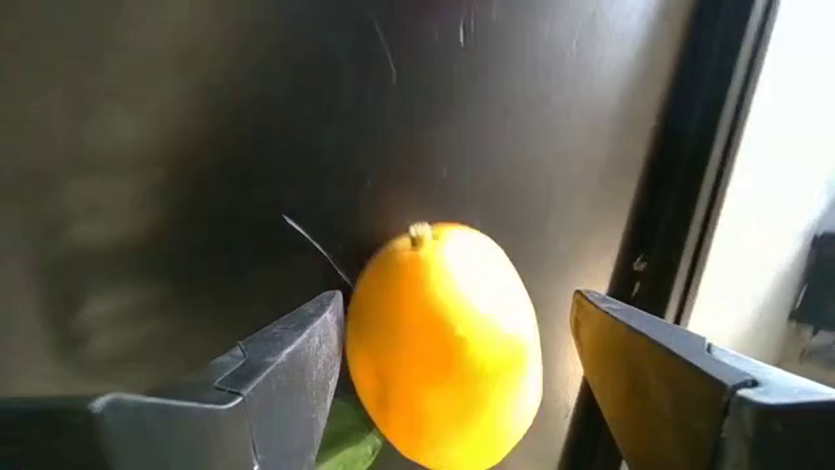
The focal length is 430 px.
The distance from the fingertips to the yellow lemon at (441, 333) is 10 millimeters.
